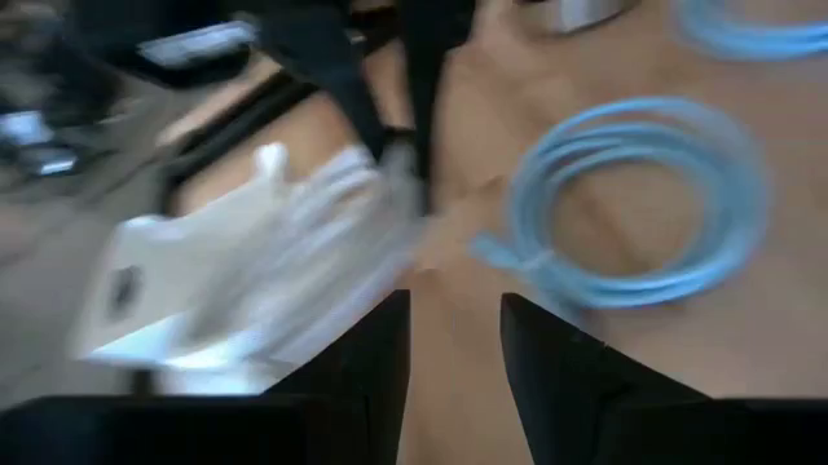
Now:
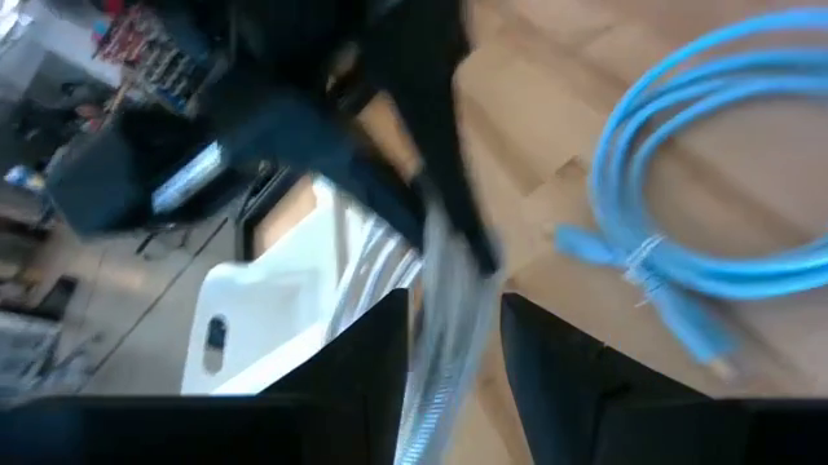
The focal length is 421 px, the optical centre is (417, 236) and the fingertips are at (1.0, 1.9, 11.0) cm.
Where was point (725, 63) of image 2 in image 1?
[625, 127]
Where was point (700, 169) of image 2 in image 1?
[592, 204]
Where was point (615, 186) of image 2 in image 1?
[526, 205]
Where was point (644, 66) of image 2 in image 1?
[566, 114]
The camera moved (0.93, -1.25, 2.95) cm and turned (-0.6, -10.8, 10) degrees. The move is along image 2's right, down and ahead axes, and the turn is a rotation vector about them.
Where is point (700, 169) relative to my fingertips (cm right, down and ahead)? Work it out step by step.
In image 1: (592, 204)
Lens distortion: small, but the point shifts too little to triangulate reliably
Depth ≈ 22.4 cm
Right of the camera ≈ 15.3 cm
Down from the camera ≈ -3.6 cm
Offset = (right, down, depth) − fingertips = (15.3, -3.6, 22.4) − (1.0, 1.9, 11.0) = (14.3, -5.5, 11.4) cm
Between the fingers? no
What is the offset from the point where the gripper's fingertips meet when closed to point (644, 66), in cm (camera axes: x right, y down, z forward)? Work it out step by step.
In image 1: (566, 114)
Lens distortion: small
Without the rotation = (566, 114) rotated by (0.6, 10.8, -10) degrees = (636, 65)
Shift in x = 636 − 644 = -8 px, too small to triangulate
Depth ≈ 27.3 cm
Right of the camera ≈ 15.0 cm
Down from the camera ≈ -11.2 cm
Offset = (right, down, depth) − fingertips = (15.0, -11.2, 27.3) − (1.0, 1.9, 11.0) = (14.0, -13.1, 16.3) cm
Between the fingers? no
